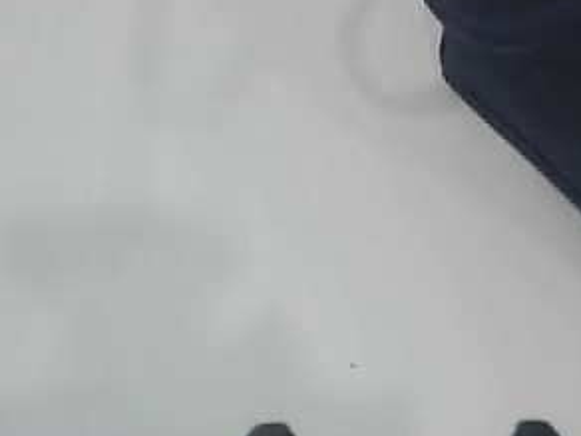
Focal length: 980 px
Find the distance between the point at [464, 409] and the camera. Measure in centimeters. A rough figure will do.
39 cm

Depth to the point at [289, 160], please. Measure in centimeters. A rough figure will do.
48 cm

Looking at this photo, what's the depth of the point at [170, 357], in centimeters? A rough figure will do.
42 cm

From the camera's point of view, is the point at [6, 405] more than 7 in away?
Yes

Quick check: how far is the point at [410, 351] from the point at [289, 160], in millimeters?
122 mm

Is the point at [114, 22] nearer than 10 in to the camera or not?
No

